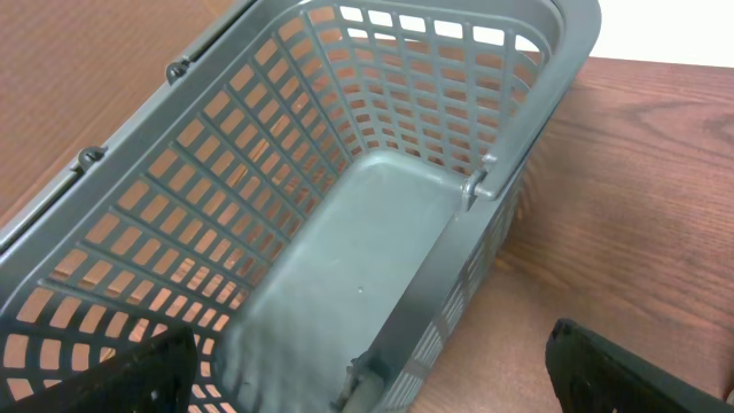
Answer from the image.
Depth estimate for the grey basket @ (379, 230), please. That's 47.6 centimeters.
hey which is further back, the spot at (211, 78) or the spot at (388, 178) The spot at (388, 178) is further.
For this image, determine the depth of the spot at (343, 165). Estimated at 51.1 centimeters.
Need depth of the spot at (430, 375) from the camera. I'd estimate 39.8 centimeters.
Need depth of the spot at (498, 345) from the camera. About 39.4 centimeters from the camera.
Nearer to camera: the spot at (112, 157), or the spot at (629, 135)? Going with the spot at (112, 157).
